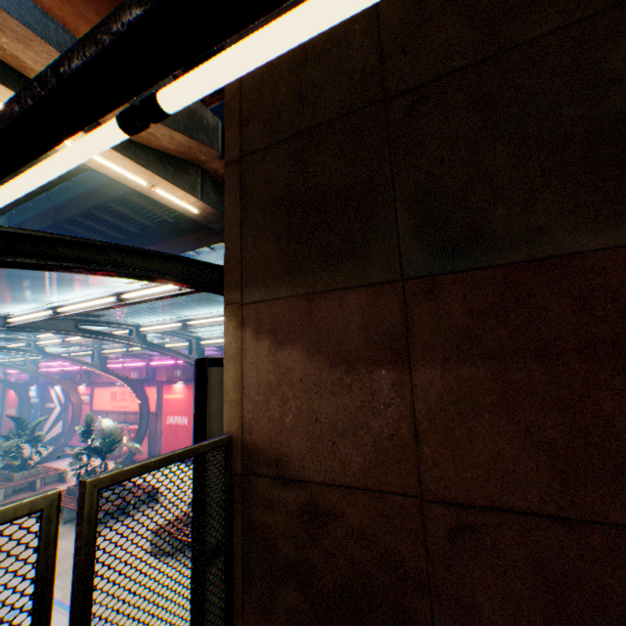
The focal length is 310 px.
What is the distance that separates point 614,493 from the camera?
167 cm

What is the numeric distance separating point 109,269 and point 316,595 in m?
3.56

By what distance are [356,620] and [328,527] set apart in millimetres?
582

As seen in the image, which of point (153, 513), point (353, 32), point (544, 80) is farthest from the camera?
point (153, 513)

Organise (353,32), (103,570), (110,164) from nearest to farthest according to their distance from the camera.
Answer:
(353,32) → (103,570) → (110,164)

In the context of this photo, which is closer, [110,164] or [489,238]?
[489,238]

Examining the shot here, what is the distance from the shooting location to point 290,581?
2.40 metres

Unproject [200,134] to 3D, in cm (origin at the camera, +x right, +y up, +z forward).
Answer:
(-415, 655, 1148)

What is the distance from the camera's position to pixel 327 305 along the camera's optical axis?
8.39 ft

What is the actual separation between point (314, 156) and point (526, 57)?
5.34 ft

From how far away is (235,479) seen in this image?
274 centimetres

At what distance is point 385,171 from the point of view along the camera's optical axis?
8.13 ft

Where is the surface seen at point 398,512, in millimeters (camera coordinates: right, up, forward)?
(581, -1350, 2123)

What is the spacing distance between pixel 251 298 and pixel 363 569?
225 centimetres

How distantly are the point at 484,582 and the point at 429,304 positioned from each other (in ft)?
5.61

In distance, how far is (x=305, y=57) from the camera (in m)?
2.99

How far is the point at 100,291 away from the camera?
32812mm

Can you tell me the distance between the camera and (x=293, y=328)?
2.67 metres

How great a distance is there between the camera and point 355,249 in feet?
8.23

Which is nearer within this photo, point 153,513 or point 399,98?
point 399,98

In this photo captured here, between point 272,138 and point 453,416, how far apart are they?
9.49ft

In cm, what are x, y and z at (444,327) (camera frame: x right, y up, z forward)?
(90, -10, 214)

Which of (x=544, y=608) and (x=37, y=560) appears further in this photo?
(x=544, y=608)
